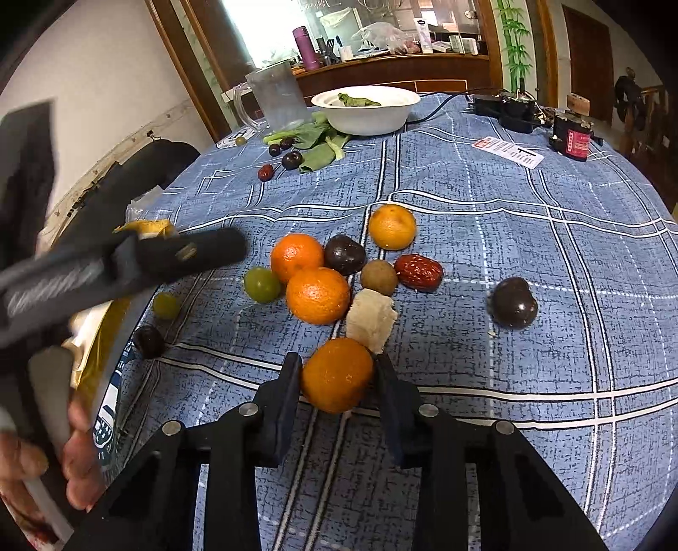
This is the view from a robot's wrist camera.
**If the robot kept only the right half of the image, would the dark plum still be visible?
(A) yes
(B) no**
A

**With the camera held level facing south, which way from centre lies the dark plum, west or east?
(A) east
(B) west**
B

